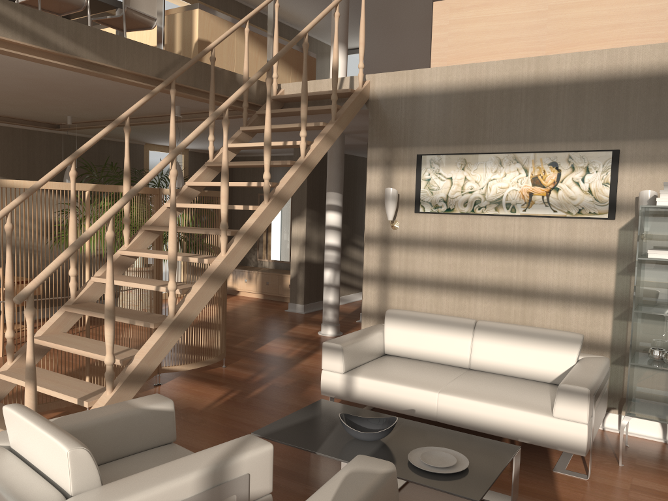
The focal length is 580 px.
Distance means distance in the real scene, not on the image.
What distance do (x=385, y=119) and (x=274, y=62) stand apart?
1.37m

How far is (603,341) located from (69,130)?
6575 mm

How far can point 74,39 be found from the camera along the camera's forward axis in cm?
383

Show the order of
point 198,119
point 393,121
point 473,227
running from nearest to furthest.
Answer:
point 473,227, point 393,121, point 198,119

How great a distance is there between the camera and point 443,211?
475 centimetres

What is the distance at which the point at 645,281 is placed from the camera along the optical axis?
12.3 feet

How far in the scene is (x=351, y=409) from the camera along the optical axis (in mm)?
3545

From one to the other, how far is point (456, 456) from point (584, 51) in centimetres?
316

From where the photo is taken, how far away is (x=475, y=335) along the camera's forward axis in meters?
4.18

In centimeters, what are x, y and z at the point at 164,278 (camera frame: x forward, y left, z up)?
(913, 268, -44)

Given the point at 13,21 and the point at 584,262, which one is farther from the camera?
the point at 584,262

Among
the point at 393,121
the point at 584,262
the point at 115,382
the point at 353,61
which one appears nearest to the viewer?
the point at 115,382

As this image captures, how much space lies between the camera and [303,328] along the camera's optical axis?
7283 mm

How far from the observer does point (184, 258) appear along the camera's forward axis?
371 centimetres

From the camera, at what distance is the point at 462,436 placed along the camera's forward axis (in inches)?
125

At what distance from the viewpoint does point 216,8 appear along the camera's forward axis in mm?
9652

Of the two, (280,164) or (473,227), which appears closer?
(280,164)

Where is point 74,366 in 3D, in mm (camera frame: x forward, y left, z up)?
(5301, 2376, -1067)

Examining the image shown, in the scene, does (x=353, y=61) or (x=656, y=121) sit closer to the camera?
(x=656, y=121)

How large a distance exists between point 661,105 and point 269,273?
640 cm

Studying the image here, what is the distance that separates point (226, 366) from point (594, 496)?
3373 mm

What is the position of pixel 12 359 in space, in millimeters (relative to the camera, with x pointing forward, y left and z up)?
(3484, 1935, -658)

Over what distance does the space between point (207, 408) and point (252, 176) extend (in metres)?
6.27
